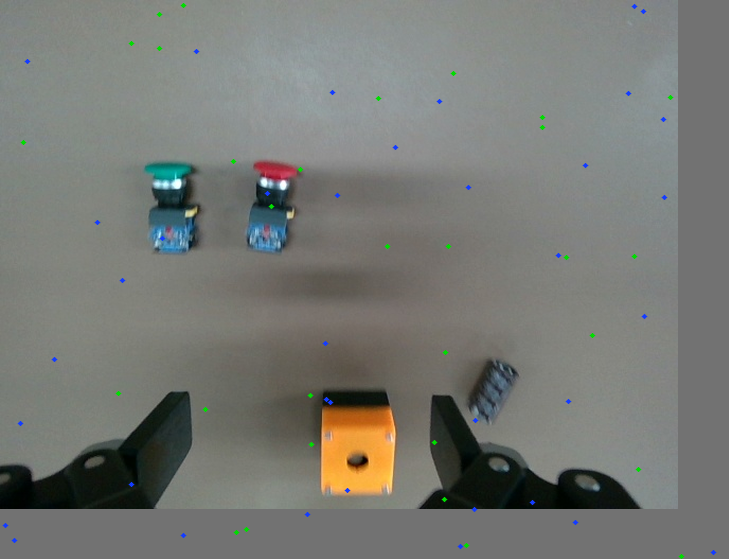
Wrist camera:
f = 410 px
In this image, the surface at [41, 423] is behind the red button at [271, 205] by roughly 83 millimeters.
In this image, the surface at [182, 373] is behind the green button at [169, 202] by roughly 79 millimeters.
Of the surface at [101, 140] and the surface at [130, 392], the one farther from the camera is the surface at [130, 392].
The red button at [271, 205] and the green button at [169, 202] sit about 89 millimeters from each other.
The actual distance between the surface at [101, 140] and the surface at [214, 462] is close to 367 millimeters.
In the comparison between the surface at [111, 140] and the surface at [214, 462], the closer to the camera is the surface at [111, 140].
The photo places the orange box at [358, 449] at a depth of 399 millimeters.
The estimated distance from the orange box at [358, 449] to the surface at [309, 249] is 201 millimeters.
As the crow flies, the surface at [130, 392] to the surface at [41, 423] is 108 millimeters.
